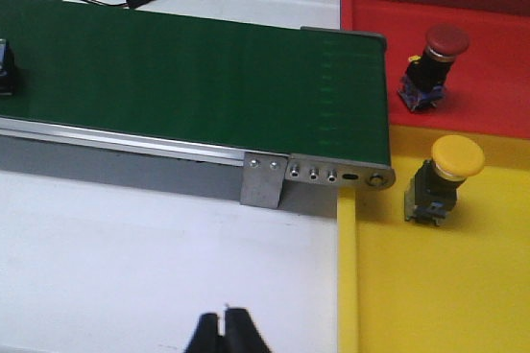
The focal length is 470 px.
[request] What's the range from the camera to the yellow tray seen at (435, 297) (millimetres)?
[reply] 366mm.
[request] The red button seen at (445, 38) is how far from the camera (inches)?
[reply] 16in.
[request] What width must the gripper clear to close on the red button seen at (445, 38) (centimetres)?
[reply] 4cm.
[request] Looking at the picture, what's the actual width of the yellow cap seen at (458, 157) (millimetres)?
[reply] 36mm.
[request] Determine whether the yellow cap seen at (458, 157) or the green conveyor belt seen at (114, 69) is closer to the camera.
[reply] The yellow cap.
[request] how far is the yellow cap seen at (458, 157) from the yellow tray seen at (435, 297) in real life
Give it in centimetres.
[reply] 11cm.
